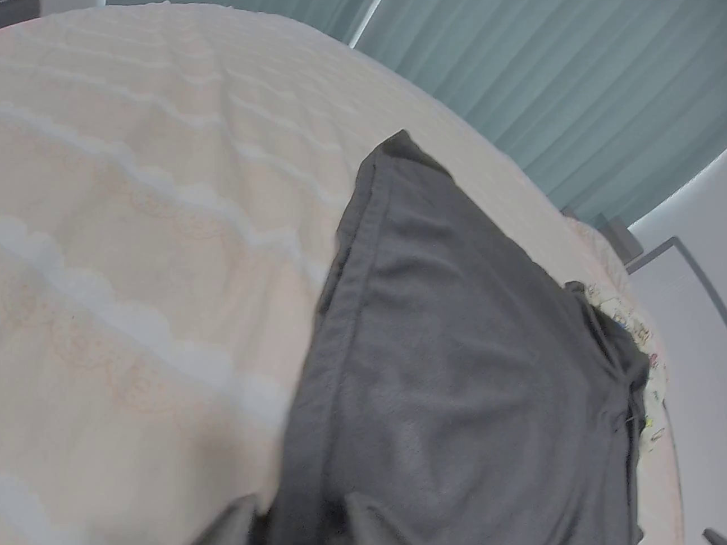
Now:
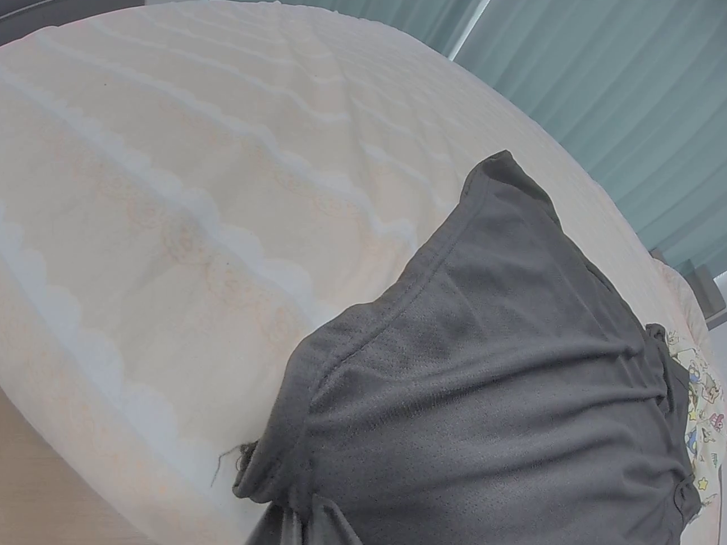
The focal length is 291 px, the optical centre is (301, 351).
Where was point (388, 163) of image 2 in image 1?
[265, 162]
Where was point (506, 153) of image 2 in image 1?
[403, 133]
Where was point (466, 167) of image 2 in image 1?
[359, 154]
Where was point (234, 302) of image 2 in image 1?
[83, 363]
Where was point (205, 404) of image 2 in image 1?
[69, 486]
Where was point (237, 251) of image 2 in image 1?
[83, 301]
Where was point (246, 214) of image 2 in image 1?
[94, 252]
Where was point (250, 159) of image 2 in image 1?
[103, 184]
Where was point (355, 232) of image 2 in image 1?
[221, 250]
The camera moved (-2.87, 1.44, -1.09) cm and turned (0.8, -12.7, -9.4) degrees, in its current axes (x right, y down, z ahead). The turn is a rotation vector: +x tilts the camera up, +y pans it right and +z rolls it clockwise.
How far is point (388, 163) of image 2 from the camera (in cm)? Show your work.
Match in image 1: (265, 162)
Lens distortion: too large to triangulate
Depth by eye ~ 18.9 cm
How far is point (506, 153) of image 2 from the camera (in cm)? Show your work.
Match in image 1: (403, 133)
Lens distortion: too large to triangulate
Depth by eye ~ 21.7 cm
